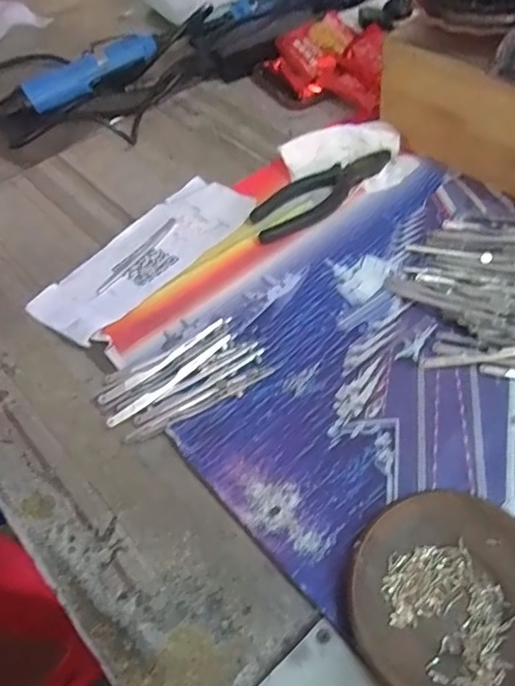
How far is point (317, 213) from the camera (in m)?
0.488
